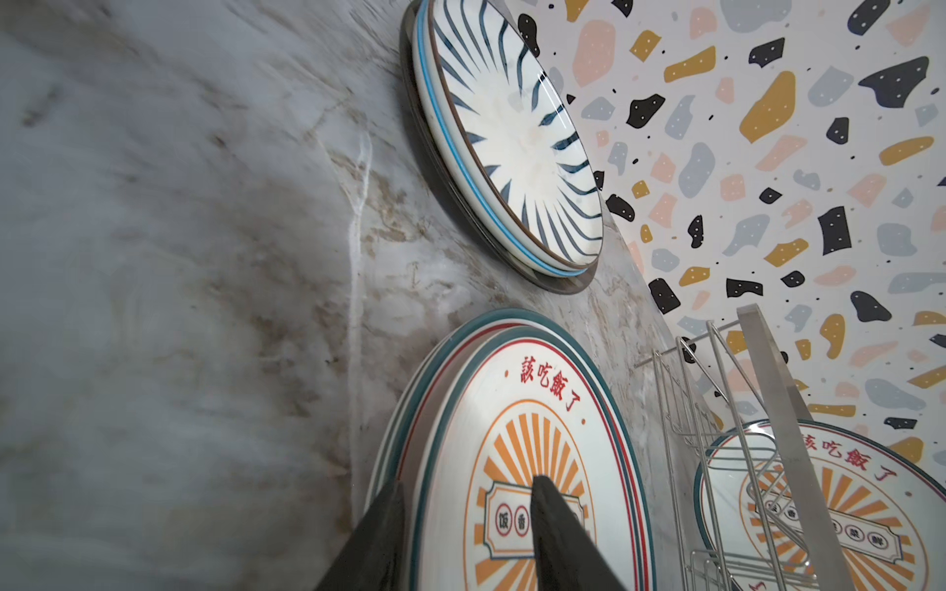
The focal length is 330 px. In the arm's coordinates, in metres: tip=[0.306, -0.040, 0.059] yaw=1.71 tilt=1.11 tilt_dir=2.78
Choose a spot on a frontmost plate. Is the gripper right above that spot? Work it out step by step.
Frontmost plate: at (523, 421)
Where the gripper would land: (432, 501)
Gap right in the image ≈ 0.068 m
Gap up in the image ≈ 0.030 m
Image right, in the arm's axes = (cos(yaw), sin(yaw)) = (cos(1.71), sin(1.71)) = (-0.139, 0.990)
Image up, in the arm's axes = (-sin(yaw), cos(yaw)) = (-0.990, -0.139)
Move = gap right × image right + gap up × image up = 0.068 × (-0.139, 0.990) + 0.030 × (-0.990, -0.139) = (-0.039, 0.063) m
New position = tip + move = (0.306, -0.040) + (-0.039, 0.063) = (0.267, 0.023) m
Distance to move = √((-0.039)² + 0.063²) = 0.074 m
Lined up (within 0.02 m)? 0.074 ≥ 0.02, so no
